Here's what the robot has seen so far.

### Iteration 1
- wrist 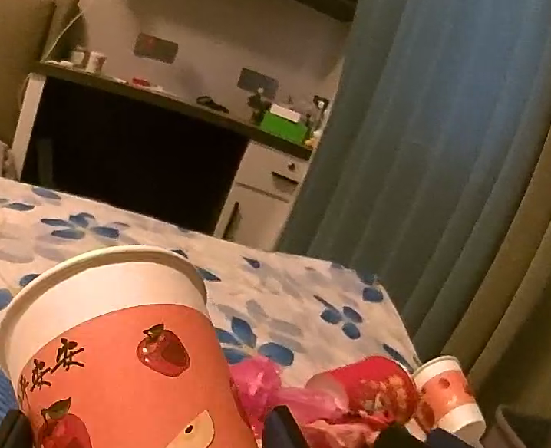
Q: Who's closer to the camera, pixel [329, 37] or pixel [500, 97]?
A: pixel [500, 97]
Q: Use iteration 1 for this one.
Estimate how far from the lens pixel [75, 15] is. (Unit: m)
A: about 1.64 m
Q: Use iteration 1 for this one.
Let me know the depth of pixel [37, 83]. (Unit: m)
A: about 1.24 m

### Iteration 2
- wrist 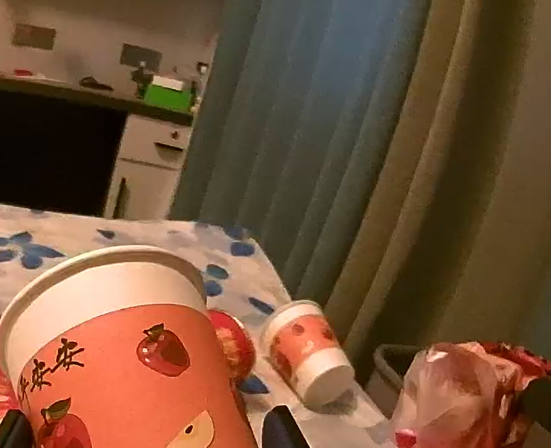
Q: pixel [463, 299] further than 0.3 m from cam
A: yes
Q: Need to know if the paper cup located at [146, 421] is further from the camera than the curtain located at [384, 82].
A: no
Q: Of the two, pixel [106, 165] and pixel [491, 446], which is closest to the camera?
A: pixel [491, 446]
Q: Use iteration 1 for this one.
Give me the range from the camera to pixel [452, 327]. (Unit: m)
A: about 0.75 m

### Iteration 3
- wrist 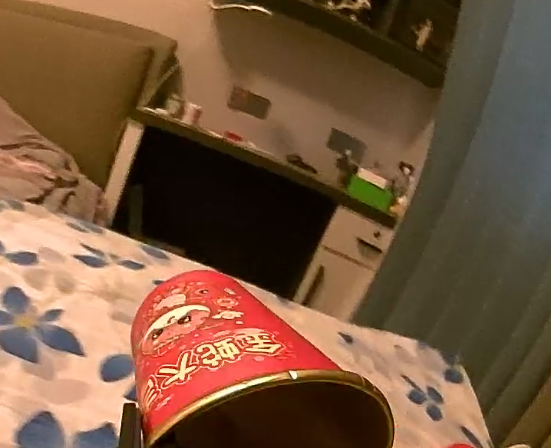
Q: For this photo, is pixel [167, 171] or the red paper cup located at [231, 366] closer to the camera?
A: the red paper cup located at [231, 366]
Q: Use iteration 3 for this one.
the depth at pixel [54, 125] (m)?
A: about 1.56 m
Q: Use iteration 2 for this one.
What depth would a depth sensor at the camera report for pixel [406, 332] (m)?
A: about 0.65 m
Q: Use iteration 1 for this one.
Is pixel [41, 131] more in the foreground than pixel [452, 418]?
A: no
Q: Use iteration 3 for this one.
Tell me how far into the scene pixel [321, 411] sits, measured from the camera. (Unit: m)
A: about 0.15 m
